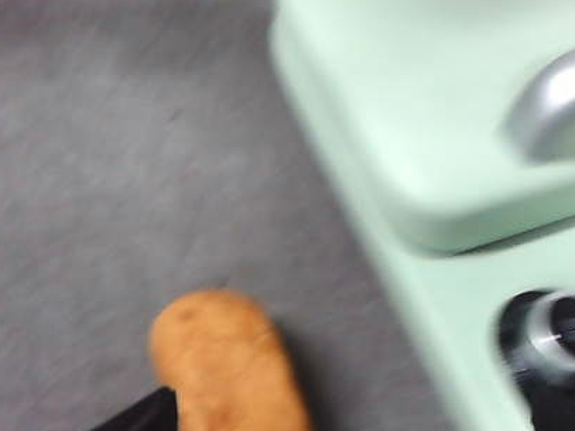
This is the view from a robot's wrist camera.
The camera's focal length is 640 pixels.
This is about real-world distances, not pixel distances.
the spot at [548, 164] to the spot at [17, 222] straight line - 248 millimetres
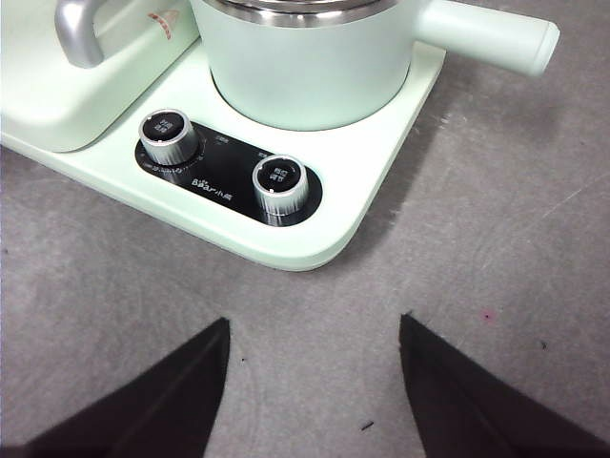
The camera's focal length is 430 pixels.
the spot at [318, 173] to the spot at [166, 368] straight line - 207 millimetres
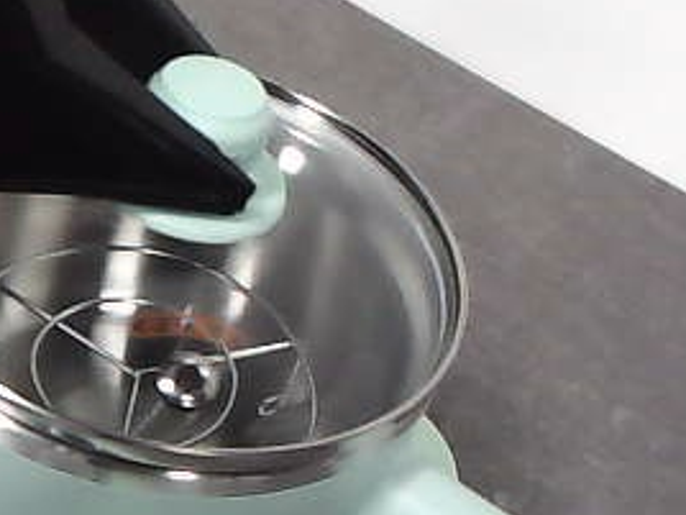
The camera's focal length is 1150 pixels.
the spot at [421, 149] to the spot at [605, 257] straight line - 115 millimetres
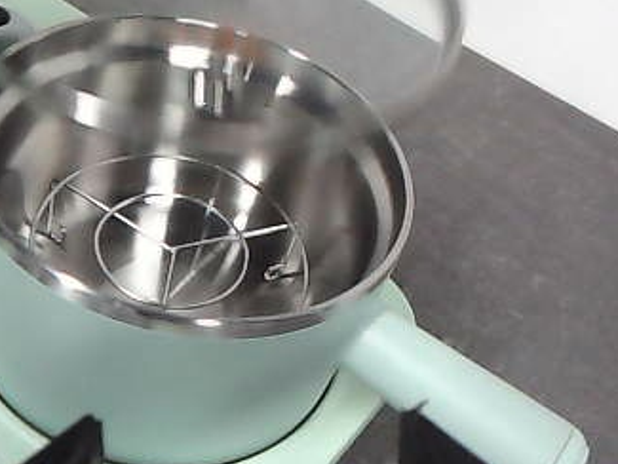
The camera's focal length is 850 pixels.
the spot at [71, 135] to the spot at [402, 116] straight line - 318 millimetres
